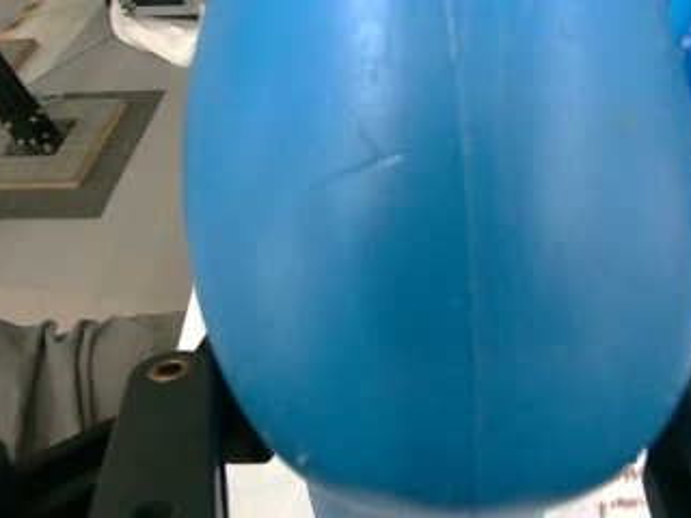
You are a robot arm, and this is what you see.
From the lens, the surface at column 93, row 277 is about 119.9cm away.
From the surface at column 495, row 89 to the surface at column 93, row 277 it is 132.2cm.
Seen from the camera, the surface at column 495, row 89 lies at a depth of 4.5cm.
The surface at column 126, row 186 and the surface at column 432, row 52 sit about 150.4cm from each other.
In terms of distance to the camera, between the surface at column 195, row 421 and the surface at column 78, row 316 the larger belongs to the surface at column 78, row 316.
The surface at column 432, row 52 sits 4.5cm from the camera.
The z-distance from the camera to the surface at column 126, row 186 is 139.1cm.
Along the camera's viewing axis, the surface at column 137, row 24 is 180.3cm out.
